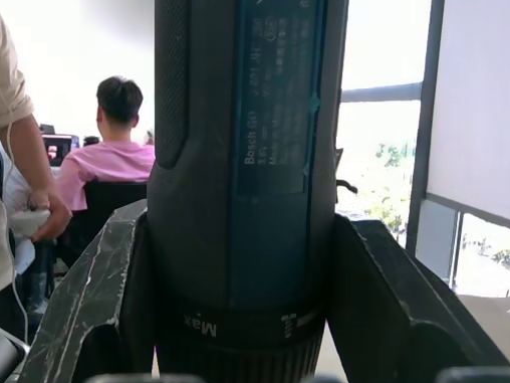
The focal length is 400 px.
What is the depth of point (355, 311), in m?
0.070
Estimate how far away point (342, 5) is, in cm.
6.4
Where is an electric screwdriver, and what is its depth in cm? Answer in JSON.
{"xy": [251, 2], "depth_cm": 6.0}
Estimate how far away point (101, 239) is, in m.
0.073
